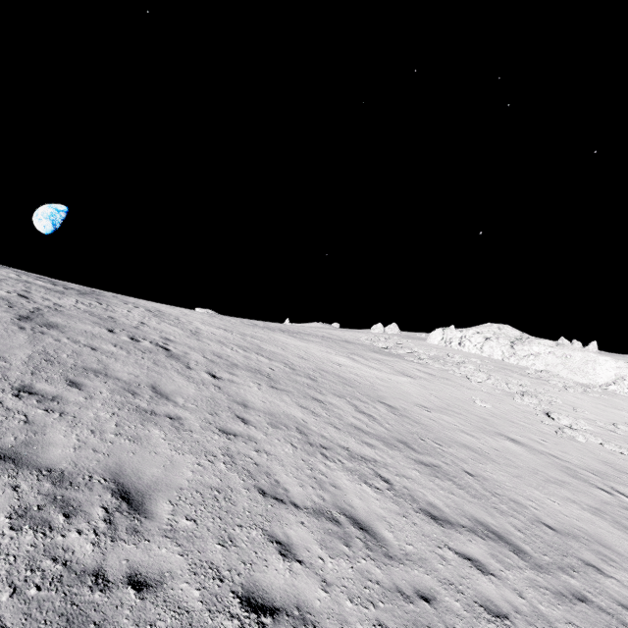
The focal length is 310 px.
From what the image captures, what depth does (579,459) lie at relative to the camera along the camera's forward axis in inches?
619

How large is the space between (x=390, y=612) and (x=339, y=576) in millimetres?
784

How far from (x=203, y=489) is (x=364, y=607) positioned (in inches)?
116

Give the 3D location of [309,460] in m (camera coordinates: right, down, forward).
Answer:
(-0.11, 3.62, 7.74)

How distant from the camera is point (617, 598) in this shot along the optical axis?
22.4 ft

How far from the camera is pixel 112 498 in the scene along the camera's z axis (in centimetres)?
441

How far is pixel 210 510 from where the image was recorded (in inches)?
193

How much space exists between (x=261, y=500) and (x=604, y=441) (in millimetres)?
22779

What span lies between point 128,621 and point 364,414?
1083cm

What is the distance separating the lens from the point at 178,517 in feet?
14.9

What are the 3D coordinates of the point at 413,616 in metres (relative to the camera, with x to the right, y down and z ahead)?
(1.40, 4.26, 4.42)

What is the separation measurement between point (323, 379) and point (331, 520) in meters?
11.0

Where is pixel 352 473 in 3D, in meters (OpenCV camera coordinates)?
(0.98, 4.02, 7.91)

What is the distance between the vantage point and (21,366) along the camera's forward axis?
7129mm

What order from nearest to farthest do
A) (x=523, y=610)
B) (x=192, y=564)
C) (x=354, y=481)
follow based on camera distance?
1. (x=192, y=564)
2. (x=523, y=610)
3. (x=354, y=481)

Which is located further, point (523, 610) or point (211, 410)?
point (211, 410)

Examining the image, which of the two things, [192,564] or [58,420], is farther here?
[58,420]

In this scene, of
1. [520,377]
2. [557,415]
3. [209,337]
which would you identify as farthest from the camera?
[520,377]

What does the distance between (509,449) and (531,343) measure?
27761mm

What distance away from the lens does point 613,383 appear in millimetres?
30422

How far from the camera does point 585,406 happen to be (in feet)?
82.5

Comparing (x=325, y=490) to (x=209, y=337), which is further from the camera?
(x=209, y=337)

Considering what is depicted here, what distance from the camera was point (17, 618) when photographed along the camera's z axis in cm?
274
